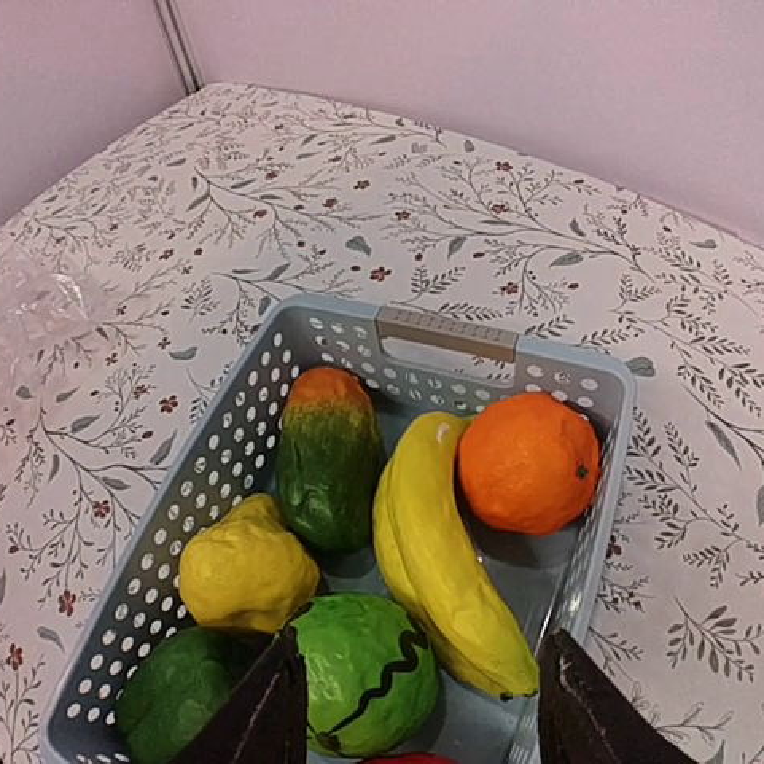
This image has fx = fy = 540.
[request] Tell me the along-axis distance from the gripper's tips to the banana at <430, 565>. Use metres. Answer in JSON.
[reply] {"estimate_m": 0.109}
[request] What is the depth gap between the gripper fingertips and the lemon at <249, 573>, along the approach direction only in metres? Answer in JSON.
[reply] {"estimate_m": 0.115}
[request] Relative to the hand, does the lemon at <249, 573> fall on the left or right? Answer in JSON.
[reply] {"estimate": "left"}
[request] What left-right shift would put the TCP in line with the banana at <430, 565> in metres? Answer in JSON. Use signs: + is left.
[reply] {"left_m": -0.007}
